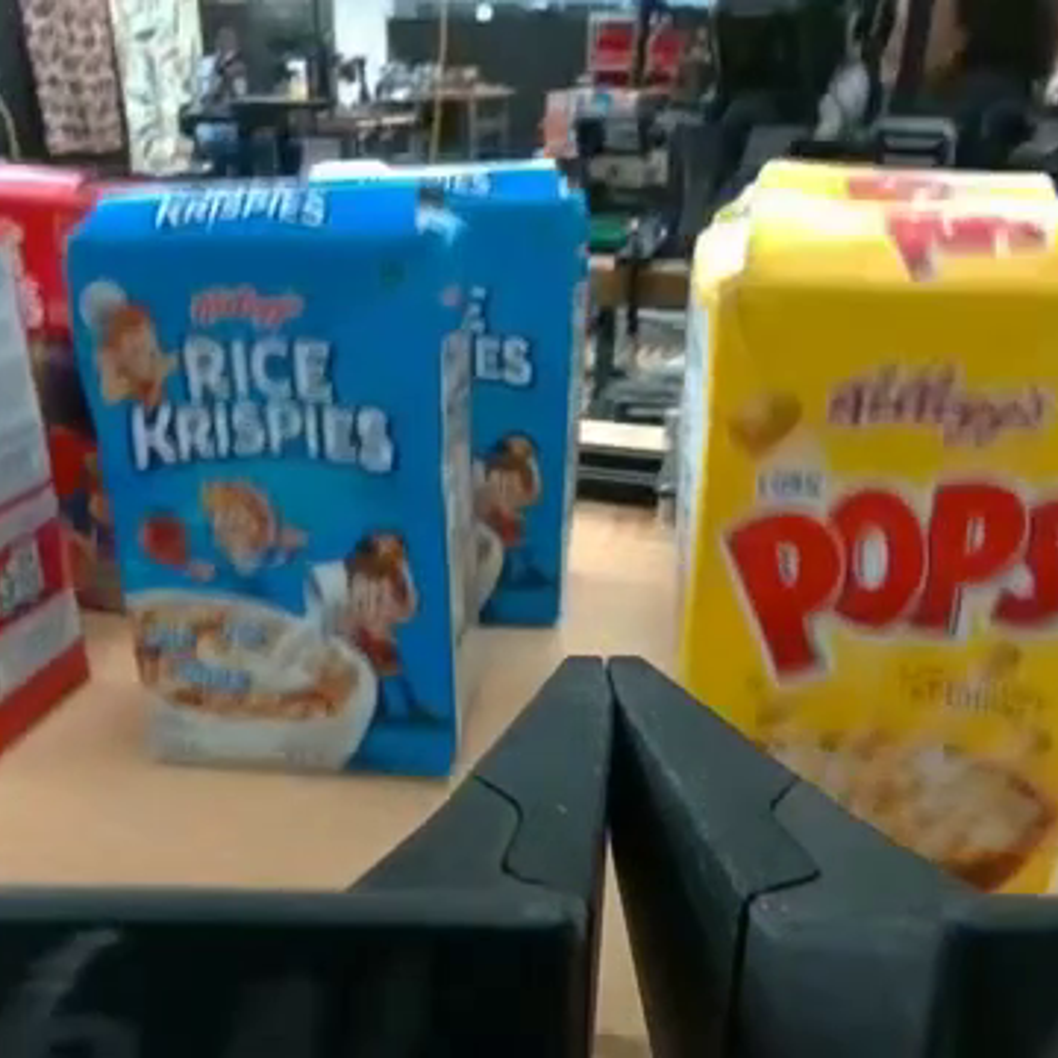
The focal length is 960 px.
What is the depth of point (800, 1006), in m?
0.051
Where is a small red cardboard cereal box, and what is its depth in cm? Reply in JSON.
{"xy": [39, 195], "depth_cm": 23.4}
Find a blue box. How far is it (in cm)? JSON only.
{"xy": [268, 295], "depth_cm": 17.8}
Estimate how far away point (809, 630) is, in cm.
15.9
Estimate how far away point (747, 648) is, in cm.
16.2
